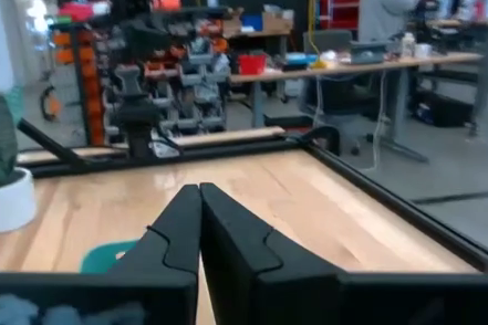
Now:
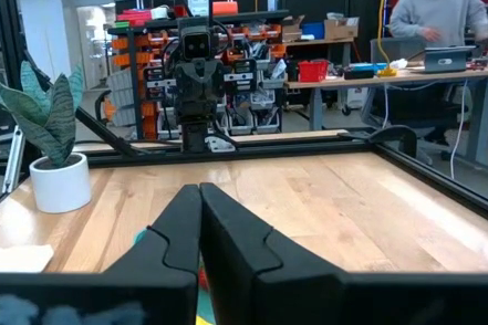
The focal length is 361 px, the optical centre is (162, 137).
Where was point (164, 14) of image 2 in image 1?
[106, 10]
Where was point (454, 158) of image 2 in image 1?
[376, 140]
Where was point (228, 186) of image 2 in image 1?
[173, 192]
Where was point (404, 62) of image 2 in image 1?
[332, 54]
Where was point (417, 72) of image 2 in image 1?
[344, 64]
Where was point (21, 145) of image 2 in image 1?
out of view
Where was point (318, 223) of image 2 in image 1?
hidden
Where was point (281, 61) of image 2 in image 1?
[223, 55]
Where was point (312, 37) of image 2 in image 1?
[252, 29]
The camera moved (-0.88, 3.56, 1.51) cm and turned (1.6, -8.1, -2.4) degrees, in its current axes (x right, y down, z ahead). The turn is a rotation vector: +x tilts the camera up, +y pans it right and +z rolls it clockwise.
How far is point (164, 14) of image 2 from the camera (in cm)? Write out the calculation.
Same point in image 1: (106, 10)
Lens distortion: small
Without the rotation = (106, 10) rotated by (-1.6, 8.1, 2.4) degrees = (163, 21)
Disparity in y = 21 - 14 = 7 px, too small to triangulate
Estimated depth ≈ 269.9 cm
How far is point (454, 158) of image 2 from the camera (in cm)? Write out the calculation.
Same point in image 1: (376, 140)
Lens distortion: small
Without the rotation = (376, 140) rotated by (-1.6, 8.1, 2.4) degrees = (452, 162)
Disparity in y = 162 - 158 = 4 px, too small to triangulate
Estimated depth ≈ 276.4 cm
